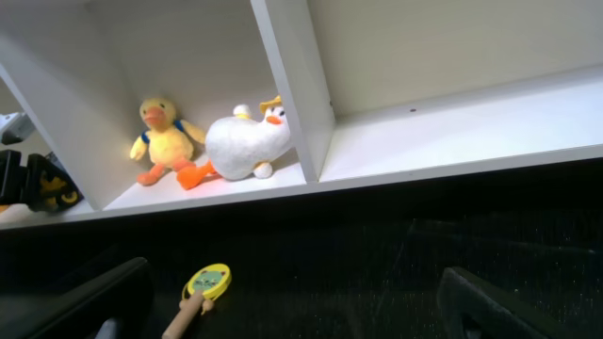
Prompt: For the spot at pixel 382,38 and the spot at pixel 588,238, whose distance to the camera is larger?
Response: the spot at pixel 382,38

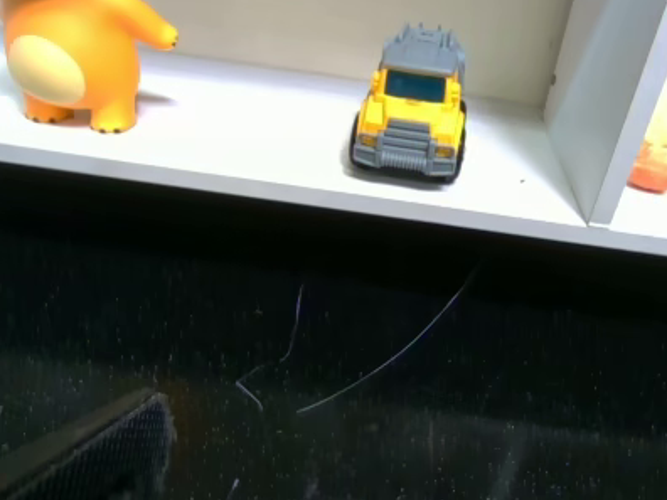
Prompt: For the spot at pixel 211,273 and the spot at pixel 645,182, whose distance to the camera is larger?
Response: the spot at pixel 211,273

